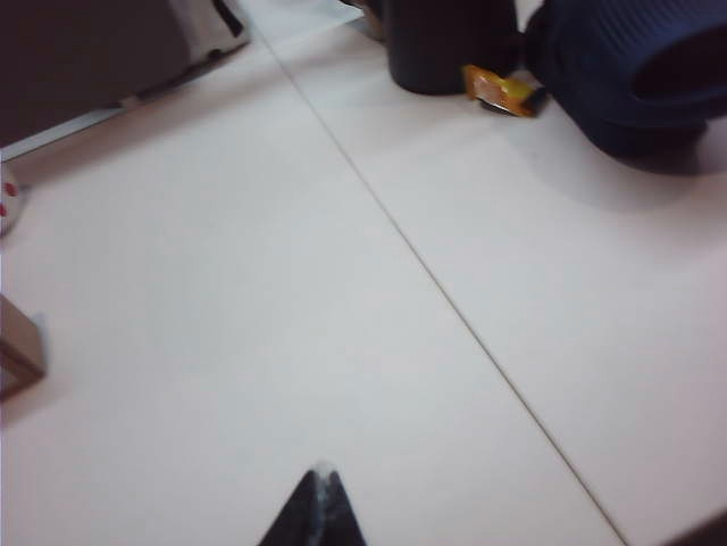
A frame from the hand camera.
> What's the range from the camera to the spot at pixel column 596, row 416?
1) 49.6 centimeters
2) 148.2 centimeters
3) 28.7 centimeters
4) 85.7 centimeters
3) 28.7 centimeters
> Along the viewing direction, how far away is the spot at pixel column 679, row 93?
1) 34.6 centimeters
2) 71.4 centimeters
1) 34.6 centimeters
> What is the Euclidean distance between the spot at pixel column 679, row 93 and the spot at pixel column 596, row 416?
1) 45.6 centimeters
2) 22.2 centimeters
2) 22.2 centimeters
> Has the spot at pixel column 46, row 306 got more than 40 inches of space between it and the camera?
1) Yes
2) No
2) No
